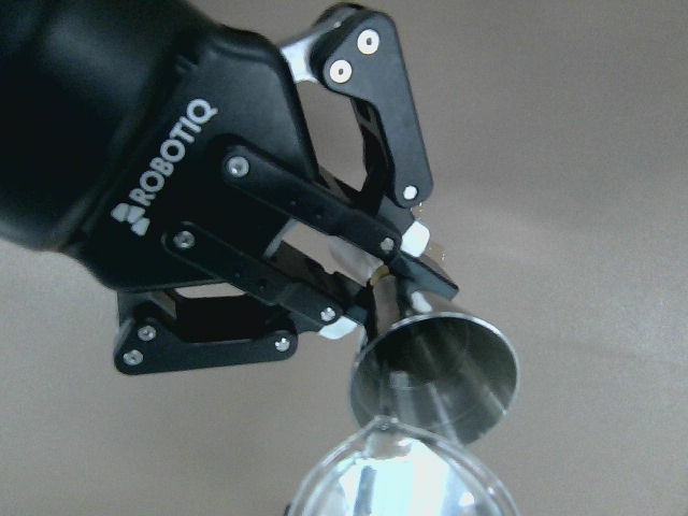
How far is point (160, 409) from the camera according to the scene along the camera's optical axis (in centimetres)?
36.2

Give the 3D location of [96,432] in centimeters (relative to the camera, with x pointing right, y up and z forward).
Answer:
(-18.7, -13.3, 37.3)

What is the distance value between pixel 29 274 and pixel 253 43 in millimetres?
298

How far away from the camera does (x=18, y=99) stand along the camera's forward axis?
92mm

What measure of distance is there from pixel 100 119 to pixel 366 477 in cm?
10.0

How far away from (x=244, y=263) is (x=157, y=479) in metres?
0.317

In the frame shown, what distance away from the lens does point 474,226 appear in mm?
303

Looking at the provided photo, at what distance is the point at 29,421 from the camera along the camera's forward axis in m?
0.376

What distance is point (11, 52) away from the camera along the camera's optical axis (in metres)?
0.089

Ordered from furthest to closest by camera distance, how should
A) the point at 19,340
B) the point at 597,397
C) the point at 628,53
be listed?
the point at 19,340 > the point at 597,397 > the point at 628,53

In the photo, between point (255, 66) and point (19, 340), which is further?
point (19, 340)

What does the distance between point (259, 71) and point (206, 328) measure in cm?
8.3

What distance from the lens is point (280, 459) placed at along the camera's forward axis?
36.5 cm

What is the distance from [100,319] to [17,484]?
175 mm

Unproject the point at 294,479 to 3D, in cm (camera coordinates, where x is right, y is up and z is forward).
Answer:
(-3.8, -16.6, 37.0)

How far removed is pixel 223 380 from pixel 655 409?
292 mm

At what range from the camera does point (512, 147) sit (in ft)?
0.943

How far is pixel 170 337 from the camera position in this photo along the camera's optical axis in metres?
0.150

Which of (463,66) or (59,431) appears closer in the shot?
(463,66)

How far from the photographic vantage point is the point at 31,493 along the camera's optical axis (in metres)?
0.397

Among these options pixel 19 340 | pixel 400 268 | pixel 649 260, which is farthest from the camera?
pixel 19 340

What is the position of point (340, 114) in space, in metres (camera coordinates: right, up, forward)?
(-0.003, 0.083, 0.291)
